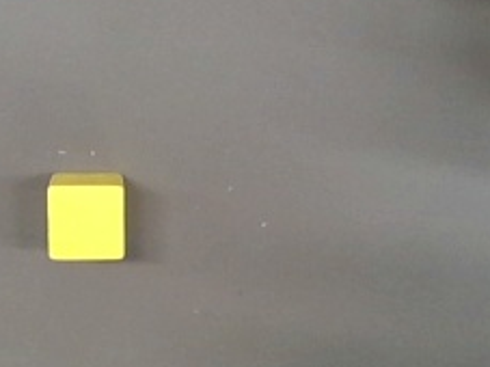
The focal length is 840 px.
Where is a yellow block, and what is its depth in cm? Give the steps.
Location: (83, 201)
Endpoints: (86, 173), (86, 260)
Size in pixels = 260 - 173 = 87 px
Physical size ≈ 5.6 cm
Depth = focal length × physical size / size in pixels = 840 × 5.6 / 87 = 54.1 cm
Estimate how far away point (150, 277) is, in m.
0.596
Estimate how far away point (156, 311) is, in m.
0.599
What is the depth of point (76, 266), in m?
0.596
